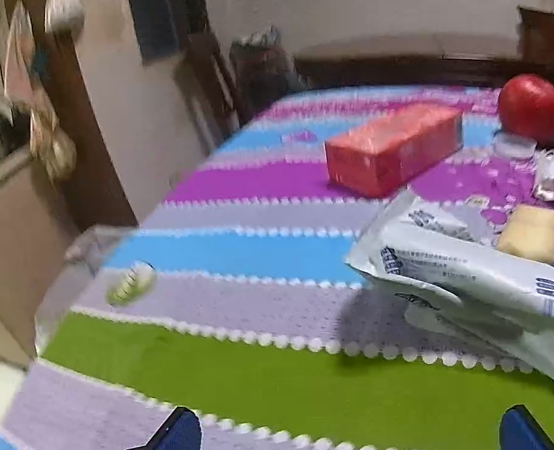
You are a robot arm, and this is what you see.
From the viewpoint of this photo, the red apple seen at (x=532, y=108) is 284 mm away.
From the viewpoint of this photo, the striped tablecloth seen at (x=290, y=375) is 157 mm away.
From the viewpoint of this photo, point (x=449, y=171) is 284 mm away.
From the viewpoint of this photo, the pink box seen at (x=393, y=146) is 264 mm away.
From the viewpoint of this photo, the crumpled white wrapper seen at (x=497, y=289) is 126 mm away.
